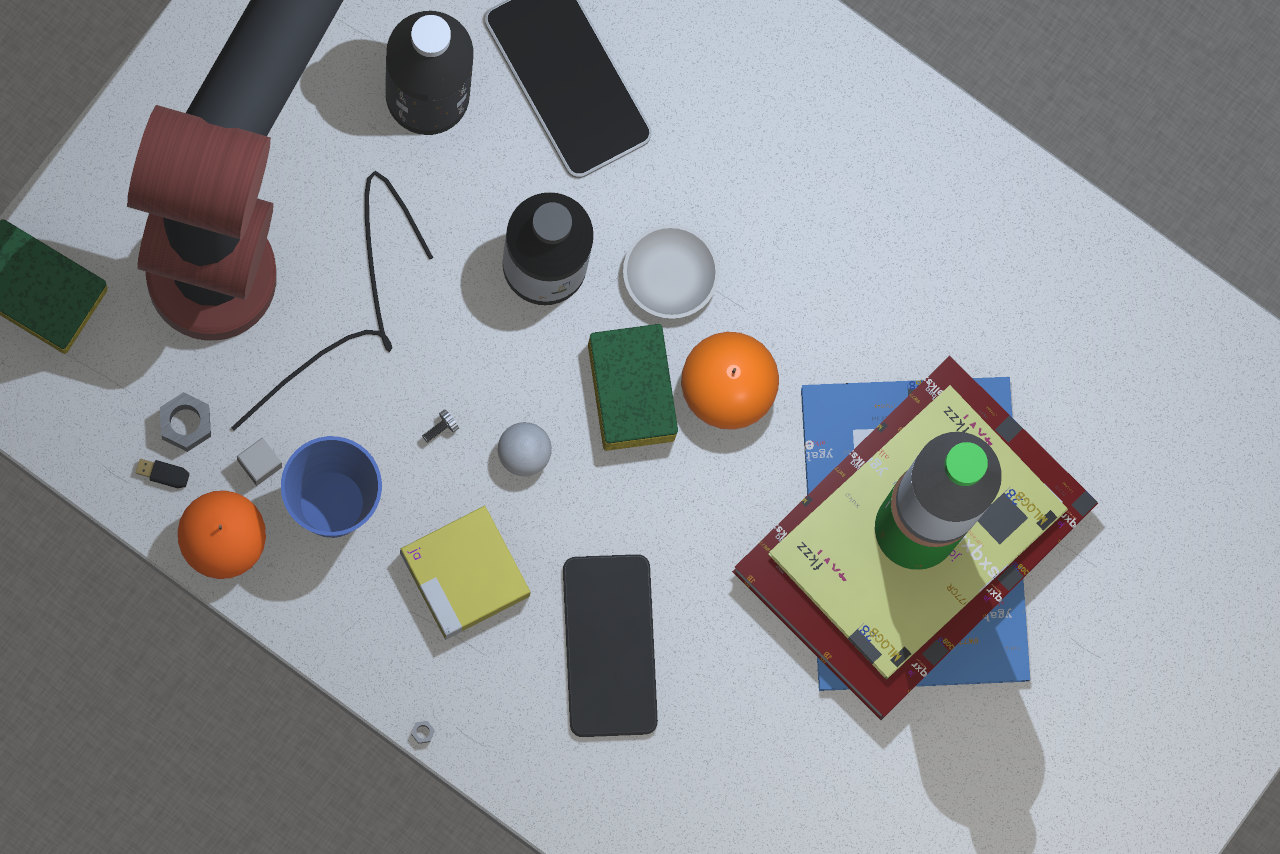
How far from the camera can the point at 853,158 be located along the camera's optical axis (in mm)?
3702

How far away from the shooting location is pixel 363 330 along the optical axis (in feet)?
11.973

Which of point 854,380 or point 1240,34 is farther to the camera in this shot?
point 1240,34

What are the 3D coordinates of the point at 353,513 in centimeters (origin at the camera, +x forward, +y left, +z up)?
(362.0, 22.6, -6.8)

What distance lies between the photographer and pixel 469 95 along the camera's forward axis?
366.4cm

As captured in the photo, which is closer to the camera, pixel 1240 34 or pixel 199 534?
pixel 199 534

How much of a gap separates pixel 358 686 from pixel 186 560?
16.8cm

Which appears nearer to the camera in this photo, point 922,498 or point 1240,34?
point 922,498

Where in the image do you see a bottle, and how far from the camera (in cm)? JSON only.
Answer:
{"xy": [547, 248], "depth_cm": 354.1}

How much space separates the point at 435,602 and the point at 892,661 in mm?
360

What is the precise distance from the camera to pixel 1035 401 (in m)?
3.674

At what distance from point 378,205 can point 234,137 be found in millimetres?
385

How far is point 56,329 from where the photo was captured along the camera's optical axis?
361.0 centimetres

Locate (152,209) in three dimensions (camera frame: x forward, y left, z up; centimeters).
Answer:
(330.6, 35.1, 15.7)

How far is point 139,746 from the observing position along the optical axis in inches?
177.17

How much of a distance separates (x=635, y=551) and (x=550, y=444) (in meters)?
0.109

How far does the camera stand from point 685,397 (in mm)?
3618

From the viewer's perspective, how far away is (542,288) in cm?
360.3
